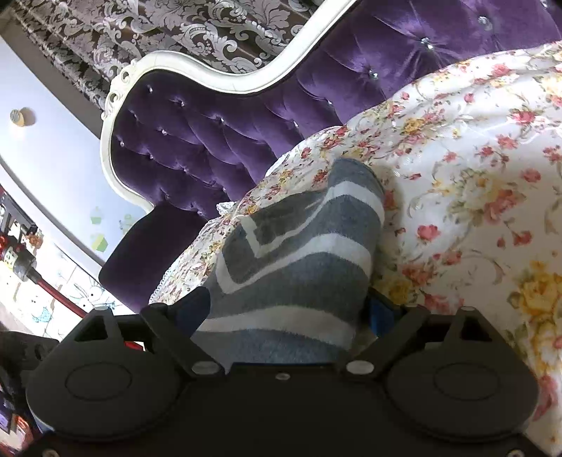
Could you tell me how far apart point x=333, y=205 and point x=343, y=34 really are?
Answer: Estimated: 29.2 cm.
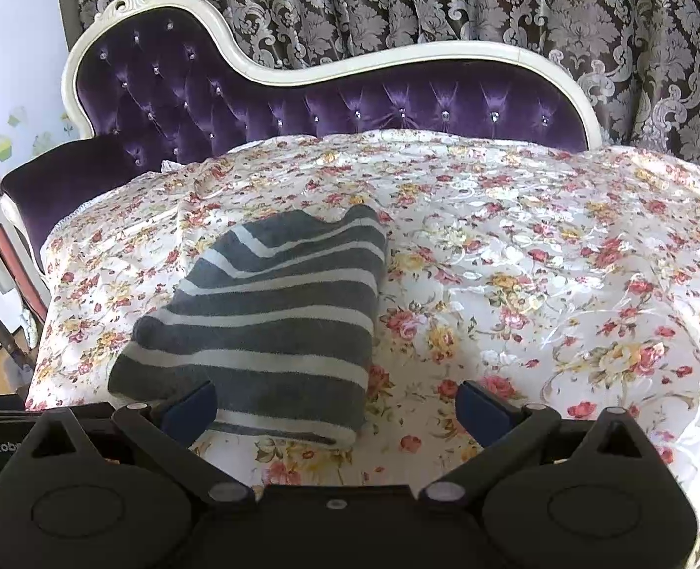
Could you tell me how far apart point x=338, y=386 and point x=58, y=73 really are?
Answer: Estimated: 115.2 cm.
